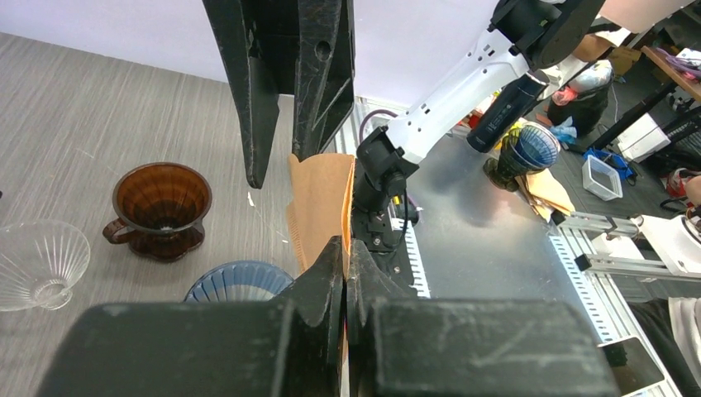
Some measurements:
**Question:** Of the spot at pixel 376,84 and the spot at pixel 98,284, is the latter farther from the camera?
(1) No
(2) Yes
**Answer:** 1

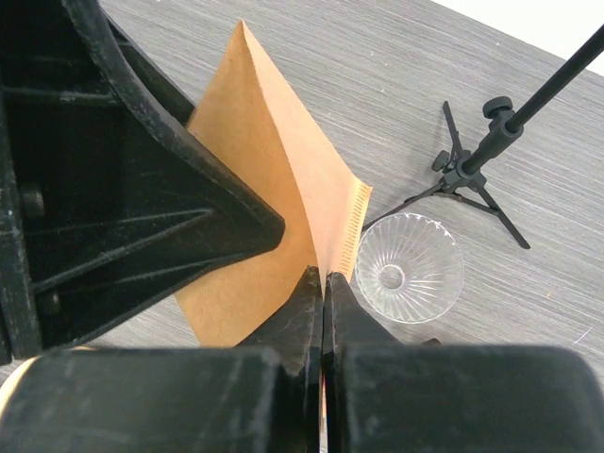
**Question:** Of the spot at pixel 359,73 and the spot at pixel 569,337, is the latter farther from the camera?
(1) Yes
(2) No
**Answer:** 2

